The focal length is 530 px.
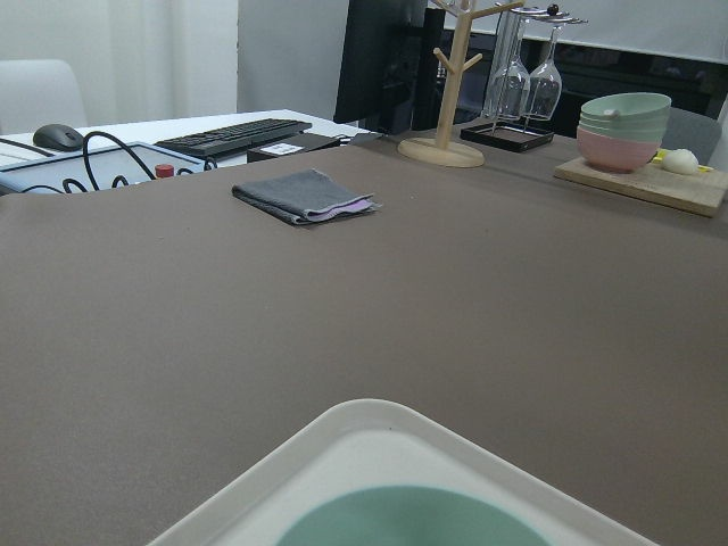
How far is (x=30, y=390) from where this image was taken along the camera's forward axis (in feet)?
0.93

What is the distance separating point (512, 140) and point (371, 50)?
1.028 ft

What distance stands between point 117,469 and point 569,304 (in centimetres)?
36.2

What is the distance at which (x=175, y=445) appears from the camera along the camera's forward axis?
26.1 cm

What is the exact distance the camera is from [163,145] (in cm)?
108.6

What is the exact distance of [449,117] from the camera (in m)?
0.89

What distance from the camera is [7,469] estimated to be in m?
0.24

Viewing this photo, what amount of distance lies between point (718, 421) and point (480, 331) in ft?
0.52

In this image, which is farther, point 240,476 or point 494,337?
point 494,337

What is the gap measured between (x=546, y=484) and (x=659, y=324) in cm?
24.5

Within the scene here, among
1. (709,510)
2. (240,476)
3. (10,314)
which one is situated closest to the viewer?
(240,476)

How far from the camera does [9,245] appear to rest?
0.43m

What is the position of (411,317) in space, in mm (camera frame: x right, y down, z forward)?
(35, 32, 400)

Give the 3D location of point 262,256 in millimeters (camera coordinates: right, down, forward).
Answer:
(-91, -17, 470)

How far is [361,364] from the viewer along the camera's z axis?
0.34m

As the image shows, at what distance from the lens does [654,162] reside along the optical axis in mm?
987

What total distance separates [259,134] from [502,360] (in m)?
1.01

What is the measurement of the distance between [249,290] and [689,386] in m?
0.32

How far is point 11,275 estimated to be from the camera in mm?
389

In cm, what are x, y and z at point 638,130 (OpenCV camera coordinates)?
(42.2, -22.5, 81.4)

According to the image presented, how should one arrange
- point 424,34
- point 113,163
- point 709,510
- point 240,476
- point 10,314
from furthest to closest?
1. point 424,34
2. point 113,163
3. point 10,314
4. point 709,510
5. point 240,476

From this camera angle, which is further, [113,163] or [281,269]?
[113,163]

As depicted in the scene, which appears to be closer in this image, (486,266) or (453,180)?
(486,266)
